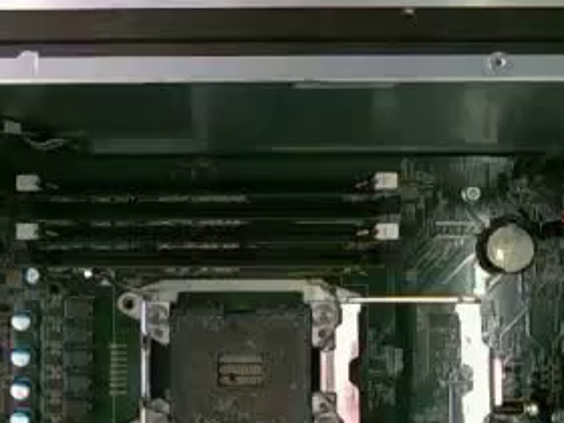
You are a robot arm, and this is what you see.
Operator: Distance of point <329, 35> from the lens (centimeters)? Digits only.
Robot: 19.8
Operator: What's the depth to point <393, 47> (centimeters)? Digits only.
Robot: 20.0
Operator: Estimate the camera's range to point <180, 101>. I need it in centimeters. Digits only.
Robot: 26.8
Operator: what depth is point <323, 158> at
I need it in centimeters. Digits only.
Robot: 34.6
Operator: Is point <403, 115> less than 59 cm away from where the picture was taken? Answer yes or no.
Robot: Yes.
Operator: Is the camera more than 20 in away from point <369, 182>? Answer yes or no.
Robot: No.
